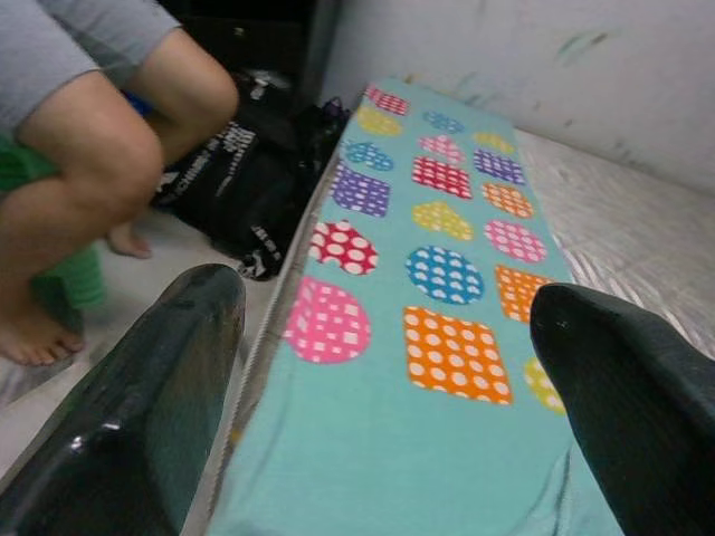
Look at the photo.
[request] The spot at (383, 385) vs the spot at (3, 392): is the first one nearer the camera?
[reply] Yes
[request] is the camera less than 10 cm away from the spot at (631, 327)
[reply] Yes
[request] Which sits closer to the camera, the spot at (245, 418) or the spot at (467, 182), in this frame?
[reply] The spot at (245, 418) is in front.
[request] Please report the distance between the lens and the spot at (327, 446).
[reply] The depth is 42.9 cm.
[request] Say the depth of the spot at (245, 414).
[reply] Looks like 44.3 cm.
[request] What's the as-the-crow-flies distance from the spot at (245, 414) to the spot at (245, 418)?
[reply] Straight line: 0.8 cm.
